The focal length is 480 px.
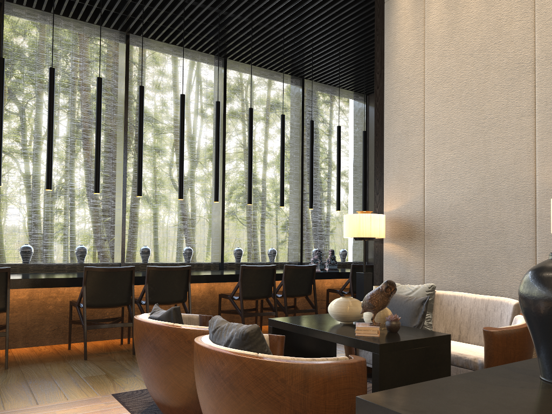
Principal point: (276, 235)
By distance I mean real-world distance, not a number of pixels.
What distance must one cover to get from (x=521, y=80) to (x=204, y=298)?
13.1 ft

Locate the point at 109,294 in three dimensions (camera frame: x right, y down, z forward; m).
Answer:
(-1.55, 0.55, 4.44)

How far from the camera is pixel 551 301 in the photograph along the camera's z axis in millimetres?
1663

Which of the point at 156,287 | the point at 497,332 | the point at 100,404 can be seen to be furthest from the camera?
the point at 156,287

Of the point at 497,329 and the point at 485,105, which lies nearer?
the point at 497,329

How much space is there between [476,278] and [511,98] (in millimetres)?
1364

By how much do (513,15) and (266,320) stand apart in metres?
4.31

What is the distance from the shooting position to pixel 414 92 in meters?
4.26

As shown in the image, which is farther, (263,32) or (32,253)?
(263,32)

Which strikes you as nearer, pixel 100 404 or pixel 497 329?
pixel 497 329

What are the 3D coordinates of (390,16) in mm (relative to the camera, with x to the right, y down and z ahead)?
(1082, -2077, 4528)

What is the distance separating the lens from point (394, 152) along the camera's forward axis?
4.43 m

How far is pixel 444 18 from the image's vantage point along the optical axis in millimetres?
4009

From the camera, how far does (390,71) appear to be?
177 inches

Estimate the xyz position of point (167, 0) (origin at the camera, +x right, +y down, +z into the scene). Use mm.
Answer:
(-1309, -2825, 5750)

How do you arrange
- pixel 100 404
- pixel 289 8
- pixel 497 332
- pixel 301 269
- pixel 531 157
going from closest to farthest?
pixel 497 332, pixel 100 404, pixel 531 157, pixel 301 269, pixel 289 8

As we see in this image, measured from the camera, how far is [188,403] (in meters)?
2.51

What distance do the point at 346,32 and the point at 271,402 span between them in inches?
230

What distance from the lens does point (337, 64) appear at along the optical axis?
7.54 m

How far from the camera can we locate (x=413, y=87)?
14.0ft

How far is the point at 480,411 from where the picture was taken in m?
1.41

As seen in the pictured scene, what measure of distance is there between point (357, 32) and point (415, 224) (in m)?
3.45

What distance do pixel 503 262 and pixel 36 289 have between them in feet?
14.0
